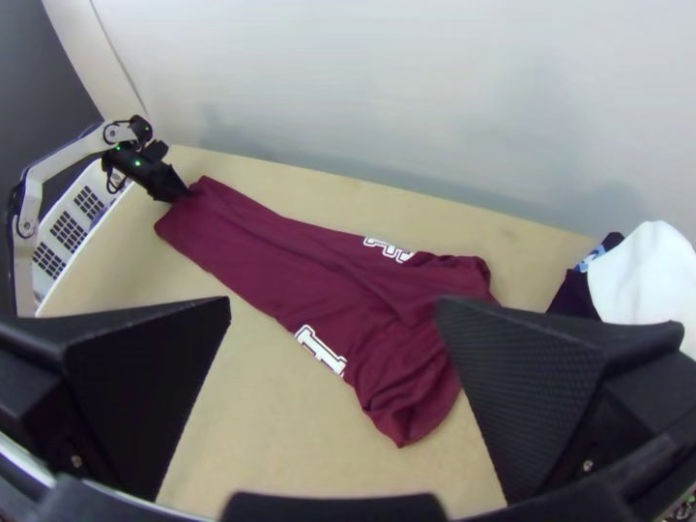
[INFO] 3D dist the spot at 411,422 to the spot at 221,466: 0.267 m
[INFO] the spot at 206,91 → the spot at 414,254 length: 0.739 m
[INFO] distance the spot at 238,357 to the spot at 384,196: 0.372 m
